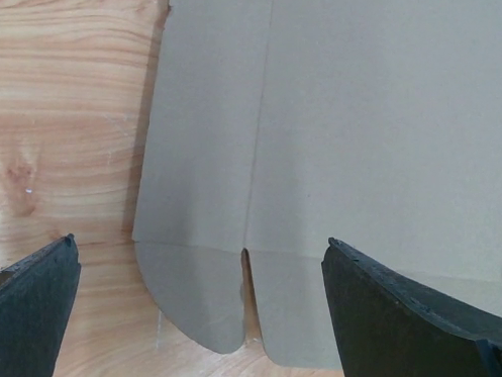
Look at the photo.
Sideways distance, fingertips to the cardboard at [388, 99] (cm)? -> right: 11.7
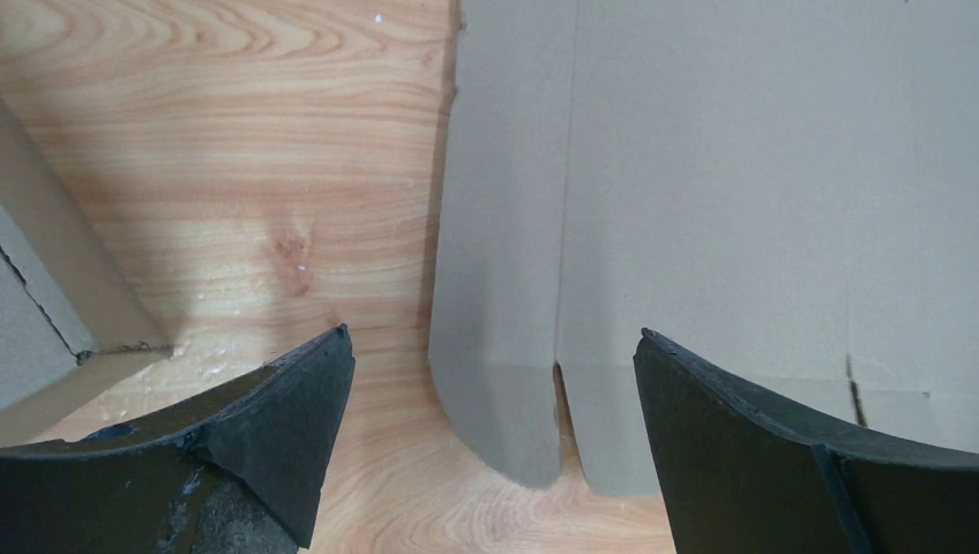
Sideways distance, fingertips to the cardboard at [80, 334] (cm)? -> left: 11.0
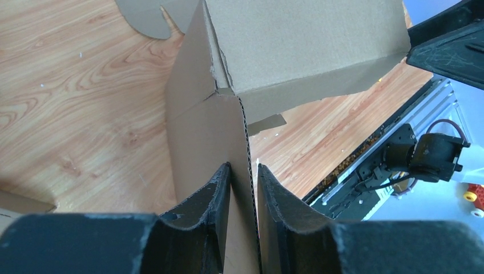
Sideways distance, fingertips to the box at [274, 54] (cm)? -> right: 2.0
